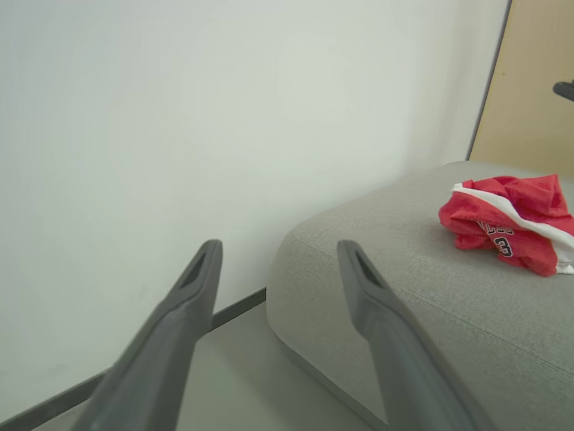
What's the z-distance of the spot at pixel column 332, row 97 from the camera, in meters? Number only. 0.796
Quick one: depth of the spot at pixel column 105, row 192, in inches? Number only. 19.4
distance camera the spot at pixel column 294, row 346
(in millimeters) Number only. 595
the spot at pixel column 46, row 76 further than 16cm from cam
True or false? True
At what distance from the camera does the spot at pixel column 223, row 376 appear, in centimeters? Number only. 66.4
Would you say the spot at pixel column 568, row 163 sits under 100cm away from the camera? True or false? False
